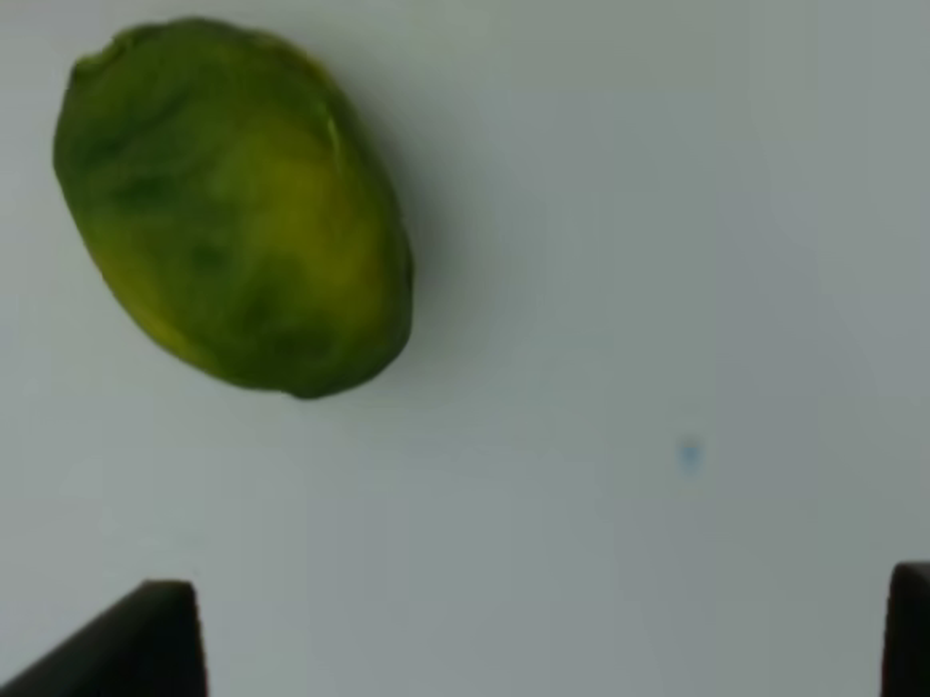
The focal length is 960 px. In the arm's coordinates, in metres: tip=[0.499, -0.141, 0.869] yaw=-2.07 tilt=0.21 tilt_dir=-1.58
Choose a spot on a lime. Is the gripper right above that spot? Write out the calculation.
Lime: at (232, 211)
Spot straight below the gripper: (428, 348)
Error right in the image ≈ -0.040 m
Error up in the image ≈ 0.043 m
Image right, in the arm's axes = (cos(yaw), sin(yaw)) = (cos(-2.07), sin(-2.07)) = (-0.479, -0.878)
Image up, in the arm's axes = (-sin(yaw), cos(yaw)) = (0.878, -0.479)
Move = error right × image right + error up × image up = -0.040 × (-0.479, -0.878) + 0.043 × (0.878, -0.479) = (0.057, 0.015) m
Target = tip + move = (0.499, -0.141) + (0.057, 0.015) = (0.556, -0.126) m
Length of the move = √(0.057² + 0.015²) = 0.059 m
Lined up (within 0.02 m)? 0.059 ≥ 0.02, so no
